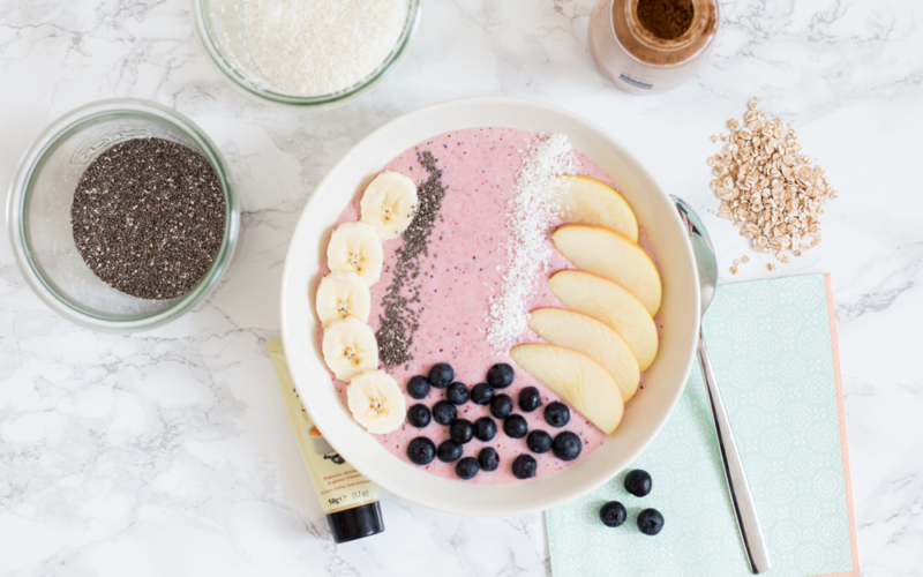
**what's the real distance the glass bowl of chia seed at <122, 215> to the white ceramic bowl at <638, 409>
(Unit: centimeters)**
About 26.3 cm.

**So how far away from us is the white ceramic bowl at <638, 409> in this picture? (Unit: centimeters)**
It's about 32.9 cm away.

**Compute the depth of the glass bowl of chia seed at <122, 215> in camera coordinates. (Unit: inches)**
About 13.0 in.

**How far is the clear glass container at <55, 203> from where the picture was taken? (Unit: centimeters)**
It's roughly 33.7 cm from the lens.

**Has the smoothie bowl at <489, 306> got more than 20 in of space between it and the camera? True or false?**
False

